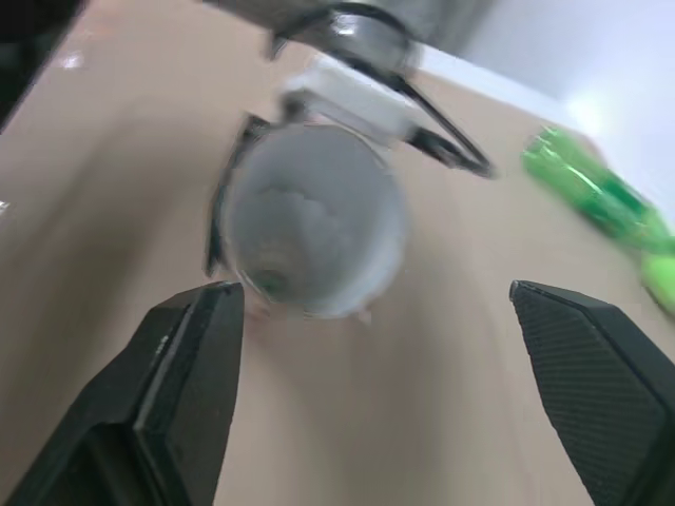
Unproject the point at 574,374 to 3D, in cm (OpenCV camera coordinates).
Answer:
(4.5, 2.2, 7.7)

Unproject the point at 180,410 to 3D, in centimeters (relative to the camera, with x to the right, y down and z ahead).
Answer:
(-2.3, 2.2, 6.0)

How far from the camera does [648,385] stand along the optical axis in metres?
0.060

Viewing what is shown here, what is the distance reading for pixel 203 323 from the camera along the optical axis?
0.072 metres

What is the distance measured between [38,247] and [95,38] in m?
0.247

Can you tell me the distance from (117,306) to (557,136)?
558mm

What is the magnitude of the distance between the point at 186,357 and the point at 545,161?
58.8 cm

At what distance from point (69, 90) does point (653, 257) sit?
25.19 inches

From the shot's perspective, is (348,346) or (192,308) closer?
(192,308)

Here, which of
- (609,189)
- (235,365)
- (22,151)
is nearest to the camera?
(235,365)

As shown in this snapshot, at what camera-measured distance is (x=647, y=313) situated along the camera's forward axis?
453 millimetres

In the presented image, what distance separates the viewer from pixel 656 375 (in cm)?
6.2

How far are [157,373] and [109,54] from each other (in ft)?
1.340

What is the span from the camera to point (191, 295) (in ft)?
0.264

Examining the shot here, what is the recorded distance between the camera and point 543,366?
0.089 m

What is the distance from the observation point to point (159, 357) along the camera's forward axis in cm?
6.3

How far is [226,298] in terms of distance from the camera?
85 mm

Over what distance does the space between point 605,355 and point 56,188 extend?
301 millimetres

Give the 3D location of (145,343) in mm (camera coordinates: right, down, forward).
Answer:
(-31, 14, 66)

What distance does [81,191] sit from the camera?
0.265 meters

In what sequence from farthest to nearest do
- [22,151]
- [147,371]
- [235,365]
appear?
[22,151] > [235,365] > [147,371]

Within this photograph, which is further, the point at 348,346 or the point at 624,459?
the point at 348,346

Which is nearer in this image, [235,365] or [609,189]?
[235,365]
